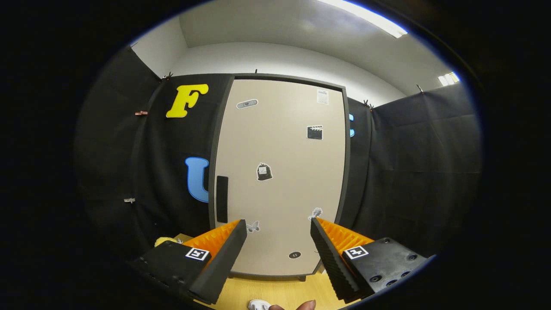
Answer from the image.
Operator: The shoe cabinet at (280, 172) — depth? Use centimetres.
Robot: 33.2 cm
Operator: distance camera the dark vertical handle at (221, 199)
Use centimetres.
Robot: 31.5 cm
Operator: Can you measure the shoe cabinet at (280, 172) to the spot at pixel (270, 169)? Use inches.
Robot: 1.0 in
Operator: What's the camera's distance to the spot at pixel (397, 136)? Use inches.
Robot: 25.8 in
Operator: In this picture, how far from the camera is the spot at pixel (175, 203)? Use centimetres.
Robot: 62.3 cm
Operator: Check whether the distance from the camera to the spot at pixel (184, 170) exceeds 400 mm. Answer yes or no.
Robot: yes
